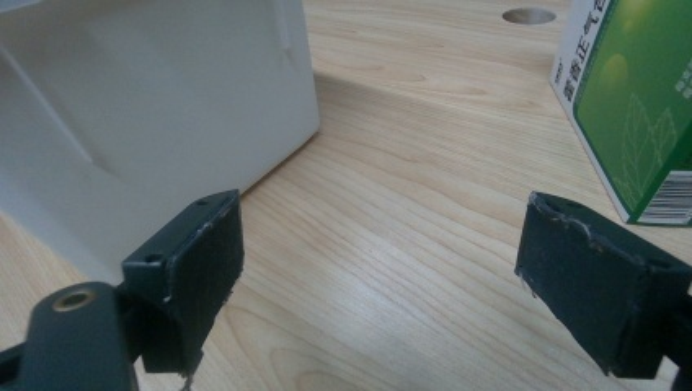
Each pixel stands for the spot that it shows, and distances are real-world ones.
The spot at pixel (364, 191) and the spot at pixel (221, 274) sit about 12.3 cm from each other.
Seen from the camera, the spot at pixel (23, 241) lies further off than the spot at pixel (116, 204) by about 4.9 cm.
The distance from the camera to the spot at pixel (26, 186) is 12.1 cm.
